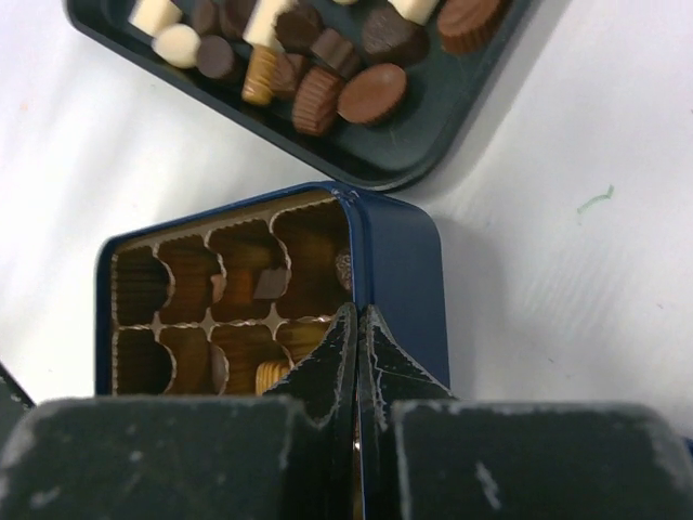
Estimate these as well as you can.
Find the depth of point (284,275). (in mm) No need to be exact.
231
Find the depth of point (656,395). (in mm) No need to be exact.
181
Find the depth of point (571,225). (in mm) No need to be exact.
201
